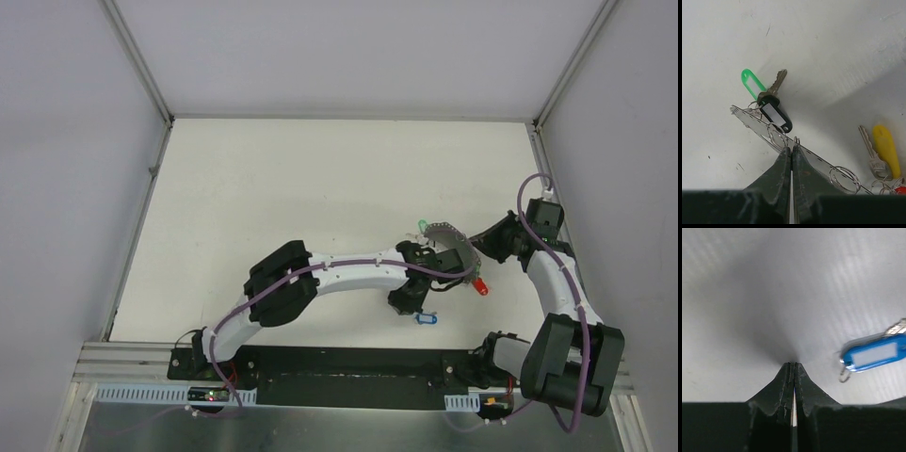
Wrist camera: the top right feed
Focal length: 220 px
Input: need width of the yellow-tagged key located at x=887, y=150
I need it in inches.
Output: 0.6 inches
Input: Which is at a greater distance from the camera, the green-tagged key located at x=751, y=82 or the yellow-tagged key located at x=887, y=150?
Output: The green-tagged key sits farther back.
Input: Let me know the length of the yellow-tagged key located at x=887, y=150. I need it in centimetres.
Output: It's about 4.9 centimetres long.
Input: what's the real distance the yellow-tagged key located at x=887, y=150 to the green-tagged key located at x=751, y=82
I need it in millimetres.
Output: The distance is about 166 millimetres.
